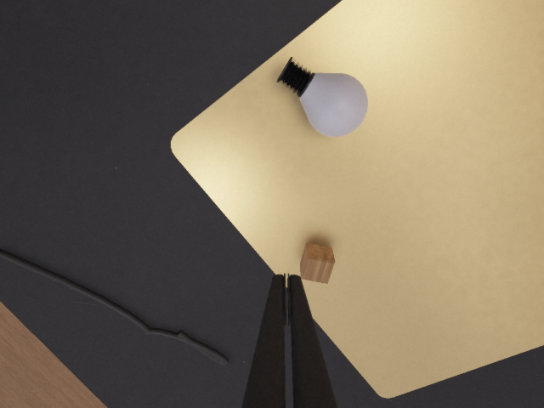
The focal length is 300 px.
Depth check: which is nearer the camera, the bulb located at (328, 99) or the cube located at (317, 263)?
The bulb.

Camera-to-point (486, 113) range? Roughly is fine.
About 0.20m.

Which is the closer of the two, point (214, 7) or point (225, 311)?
Point (214, 7).

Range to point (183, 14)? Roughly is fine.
About 0.18m.

